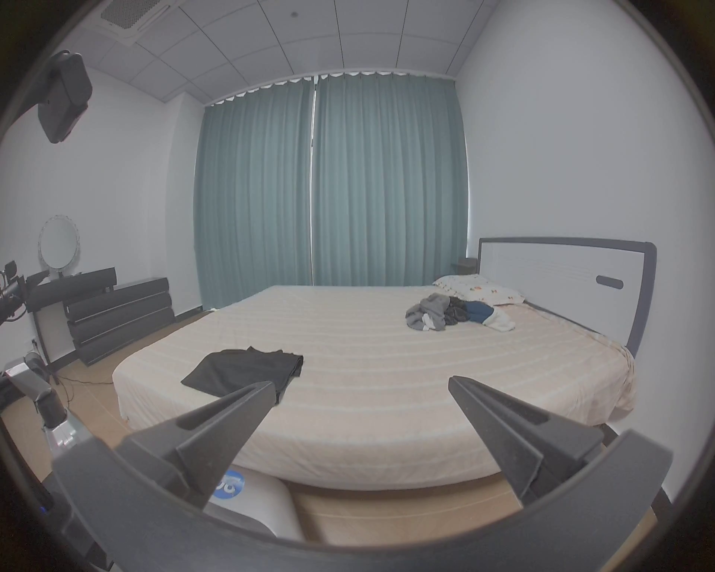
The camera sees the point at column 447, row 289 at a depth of 145.6 centimetres.
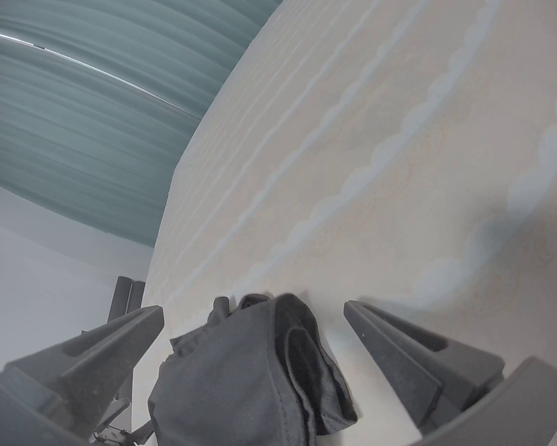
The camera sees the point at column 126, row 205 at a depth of 163.4 centimetres.
